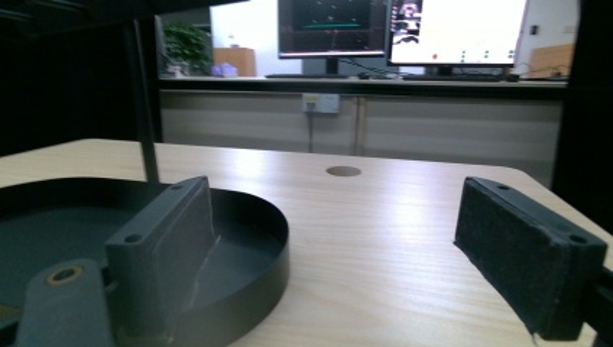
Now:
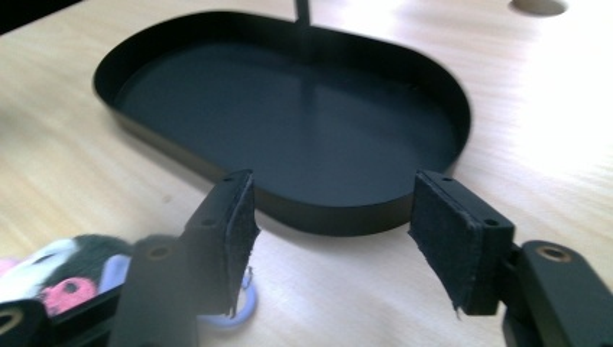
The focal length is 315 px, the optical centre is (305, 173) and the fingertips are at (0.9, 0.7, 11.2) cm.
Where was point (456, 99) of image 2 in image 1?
[281, 223]
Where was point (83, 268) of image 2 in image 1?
out of view
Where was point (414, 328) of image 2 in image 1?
out of view
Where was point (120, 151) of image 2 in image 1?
out of view
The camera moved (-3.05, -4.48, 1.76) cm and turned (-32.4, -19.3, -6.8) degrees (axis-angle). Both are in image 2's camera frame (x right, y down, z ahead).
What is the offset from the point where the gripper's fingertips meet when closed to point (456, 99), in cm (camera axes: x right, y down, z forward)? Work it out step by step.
In image 1: (281, 223)
Lens distortion: small
With the camera's turn undone = (281, 223) rotated by (32.4, 19.3, 6.8) degrees = (400, 37)
Disparity in y = 37 − 99 = -62 px
Pixels from centre = 37 − 173 = -136 px
Depth = (focal length × move down − pixels from centre × move ahead) ÷ disparity = (315 × (-4.48) − (-136) × 1.76) ÷ (-62) = (-1411.2 − (-239.36)) ÷ (-62) = -1171.84 ÷ (-62) = 18.9 cm
Right of the camera = (x − centre x) × depth ÷ focal length = (456 − 305) × 18.9 ÷ 315 = 9.1 cm
Down from the camera = (y − centre y) × depth ÷ focal length = (99 − 173) × 18.9 ÷ 315 = -4.4 cm
Offset = (right, down, depth) − fingertips = (9.1, -4.4, 18.9) − (0.9, 0.7, 11.2) = (8.2, -5.1, 7.7) cm
Between the fingers? no
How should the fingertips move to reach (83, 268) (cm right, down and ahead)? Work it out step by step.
In image 1: out of view, so can't triangulate
Depth by eye ≈ 12.4 cm
Right of the camera ≈ -8.9 cm
Down from the camera ≈ 3.8 cm
Offset = (right, down, depth) − fingertips = (-8.9, 3.8, 12.4) − (0.9, 0.7, 11.2) = (-9.8, 3.1, 1.2) cm
Between the fingers? no
